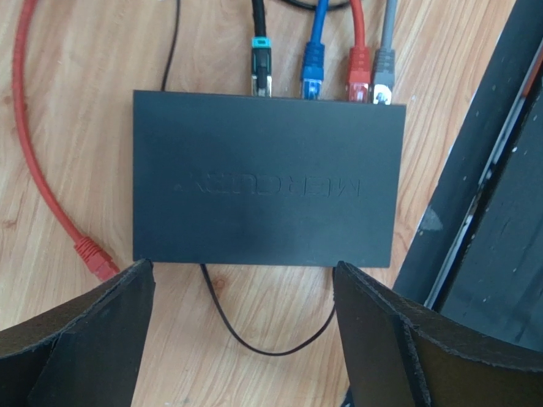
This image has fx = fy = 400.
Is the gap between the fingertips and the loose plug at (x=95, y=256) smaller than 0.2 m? yes
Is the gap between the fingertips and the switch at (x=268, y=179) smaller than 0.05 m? no
